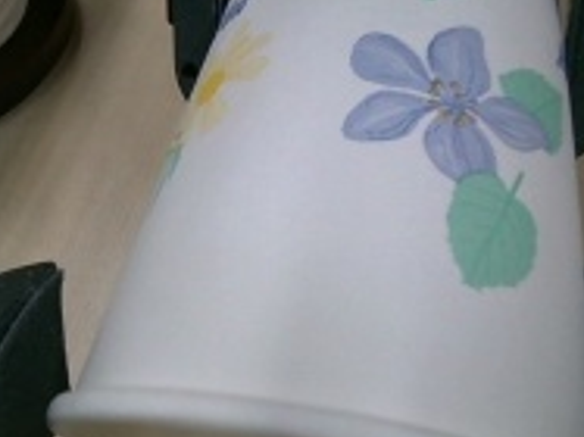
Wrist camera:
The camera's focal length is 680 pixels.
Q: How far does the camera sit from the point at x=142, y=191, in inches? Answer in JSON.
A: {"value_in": 7.6}
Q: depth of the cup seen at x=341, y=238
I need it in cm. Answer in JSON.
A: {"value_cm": 6.1}
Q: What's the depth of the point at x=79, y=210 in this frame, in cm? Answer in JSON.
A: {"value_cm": 18.8}
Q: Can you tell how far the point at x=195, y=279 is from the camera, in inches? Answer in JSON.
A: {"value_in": 2.4}
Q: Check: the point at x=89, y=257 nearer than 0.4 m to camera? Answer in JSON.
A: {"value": true}
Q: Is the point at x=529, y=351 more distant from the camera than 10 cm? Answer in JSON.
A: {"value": false}
